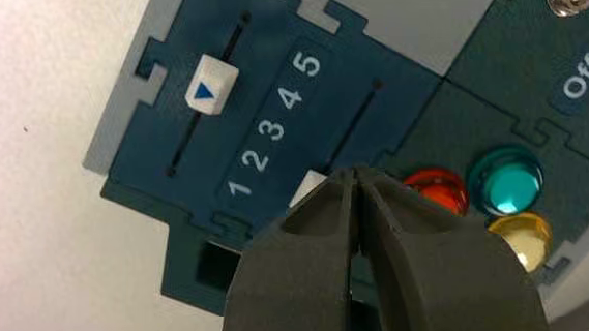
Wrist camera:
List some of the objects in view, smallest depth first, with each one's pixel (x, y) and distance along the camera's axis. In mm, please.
green button: [508, 181], 184 mm
red button: [443, 187], 186 mm
yellow button: [528, 235], 195 mm

